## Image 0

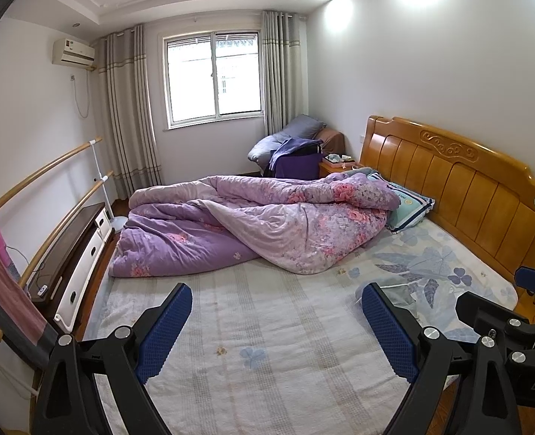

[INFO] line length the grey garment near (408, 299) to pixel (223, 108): 3.21 meters.
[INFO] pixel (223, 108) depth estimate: 3.03 meters.
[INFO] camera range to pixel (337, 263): 1.06 meters.
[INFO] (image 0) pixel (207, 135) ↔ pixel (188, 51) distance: 1.35 meters.
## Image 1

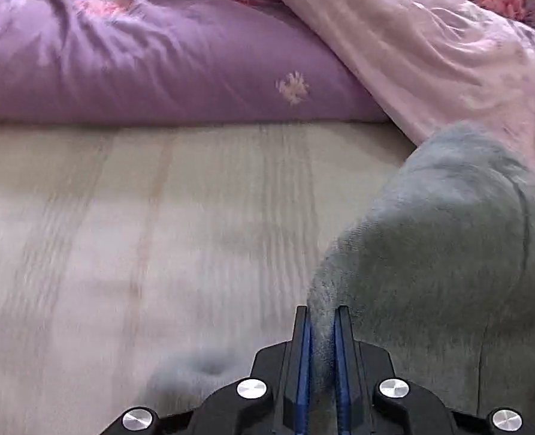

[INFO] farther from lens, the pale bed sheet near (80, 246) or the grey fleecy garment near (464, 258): The pale bed sheet.
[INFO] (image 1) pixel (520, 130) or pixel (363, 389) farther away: Pixel (520, 130).
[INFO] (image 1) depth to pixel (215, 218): 0.32 meters.
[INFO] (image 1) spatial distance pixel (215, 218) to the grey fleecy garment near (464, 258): 0.22 meters.
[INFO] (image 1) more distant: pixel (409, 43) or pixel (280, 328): Pixel (409, 43).
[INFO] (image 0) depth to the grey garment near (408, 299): 0.74 meters.
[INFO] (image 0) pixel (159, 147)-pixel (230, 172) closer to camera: Pixel (159, 147).
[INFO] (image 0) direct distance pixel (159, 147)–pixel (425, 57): 3.26 meters.
